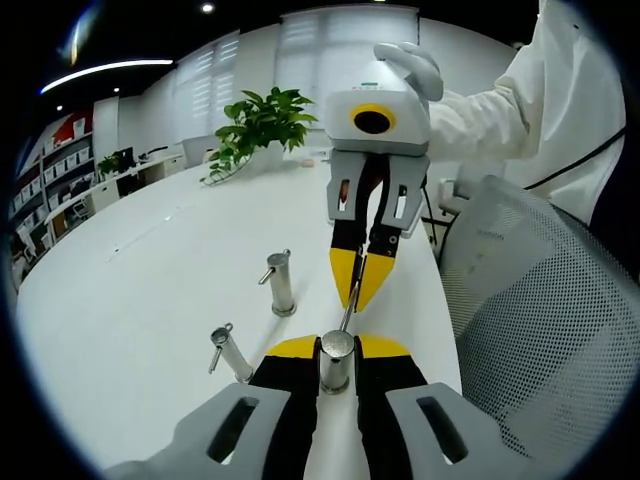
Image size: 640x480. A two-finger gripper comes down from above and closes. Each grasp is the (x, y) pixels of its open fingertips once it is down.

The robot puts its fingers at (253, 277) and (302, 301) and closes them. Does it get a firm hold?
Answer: Yes

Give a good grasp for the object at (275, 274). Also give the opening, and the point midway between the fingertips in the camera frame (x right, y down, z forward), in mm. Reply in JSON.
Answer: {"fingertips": [[254, 289], [308, 278]], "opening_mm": 55, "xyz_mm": [-50, 38, 199]}

